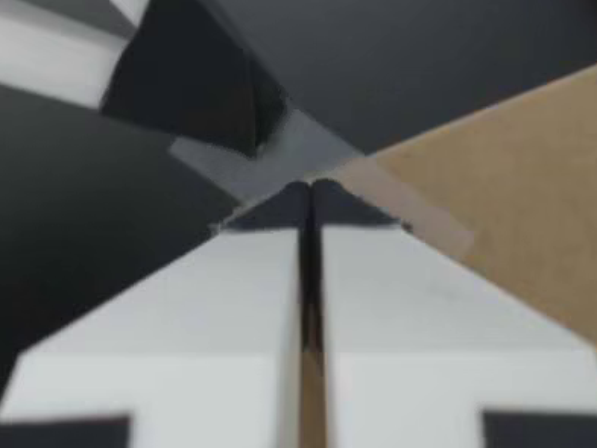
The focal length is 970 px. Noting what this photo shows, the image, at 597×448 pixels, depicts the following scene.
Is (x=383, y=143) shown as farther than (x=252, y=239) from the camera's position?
Yes

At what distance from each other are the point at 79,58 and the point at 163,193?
15.3cm

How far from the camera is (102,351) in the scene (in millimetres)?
70

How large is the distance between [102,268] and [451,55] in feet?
0.447

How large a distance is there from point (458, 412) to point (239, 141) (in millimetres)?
96

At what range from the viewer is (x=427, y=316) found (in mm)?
75

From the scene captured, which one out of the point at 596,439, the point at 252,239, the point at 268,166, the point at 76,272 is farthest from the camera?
the point at 76,272

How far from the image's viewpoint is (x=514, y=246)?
165 millimetres

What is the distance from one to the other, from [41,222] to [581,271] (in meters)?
0.180

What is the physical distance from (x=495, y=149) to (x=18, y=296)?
0.539 ft

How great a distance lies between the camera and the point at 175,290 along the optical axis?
0.083 meters

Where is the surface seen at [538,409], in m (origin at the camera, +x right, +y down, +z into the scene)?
(0.015, 0.012, 0.062)

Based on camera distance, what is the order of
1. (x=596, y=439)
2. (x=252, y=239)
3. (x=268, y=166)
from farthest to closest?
(x=268, y=166) > (x=252, y=239) > (x=596, y=439)

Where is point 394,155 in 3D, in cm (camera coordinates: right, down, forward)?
(1.7, -1.2, 17.1)

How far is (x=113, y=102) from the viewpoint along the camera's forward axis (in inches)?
5.92

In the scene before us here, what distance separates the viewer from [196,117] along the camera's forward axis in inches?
5.97

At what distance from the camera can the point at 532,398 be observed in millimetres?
63

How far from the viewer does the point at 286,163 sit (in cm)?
15.7

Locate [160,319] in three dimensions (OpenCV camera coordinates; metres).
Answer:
(-0.011, 0.008, 0.076)

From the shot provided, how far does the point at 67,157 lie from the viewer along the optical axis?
11.91 inches

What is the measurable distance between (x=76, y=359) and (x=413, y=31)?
10.91 inches

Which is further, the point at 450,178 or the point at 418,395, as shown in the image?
the point at 450,178

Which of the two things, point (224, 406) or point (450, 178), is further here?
point (450, 178)
